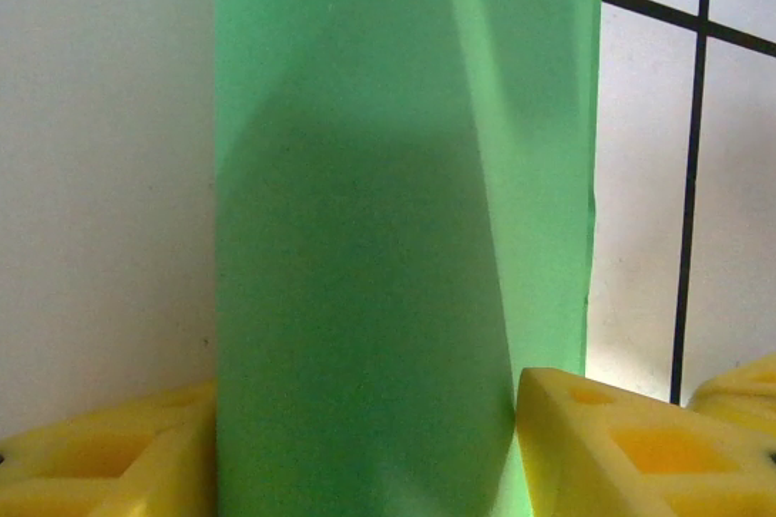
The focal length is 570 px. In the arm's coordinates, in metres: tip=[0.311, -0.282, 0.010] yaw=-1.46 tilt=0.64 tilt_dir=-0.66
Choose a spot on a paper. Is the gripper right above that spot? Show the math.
Paper: pixel (390, 201)
Spot straight below the gripper: (380, 394)
Gap right in the image ≈ -0.010 m
Gap up in the image ≈ 0.033 m
Image right, in the arm's axes = (cos(yaw), sin(yaw)) = (cos(-1.46), sin(-1.46)) = (0.111, -0.994)
Image up, in the arm's axes = (-sin(yaw), cos(yaw)) = (0.994, 0.111)
Move = gap right × image right + gap up × image up = -0.010 × (0.111, -0.994) + 0.033 × (0.994, 0.111) = (0.032, 0.014) m
Target = tip + move = (0.311, -0.282) + (0.032, 0.014) = (0.343, -0.268) m
Length of the move = √(0.032² + 0.014²) = 0.035 m
Lined up (within 0.02 m)? 0.035 ≥ 0.02, so no
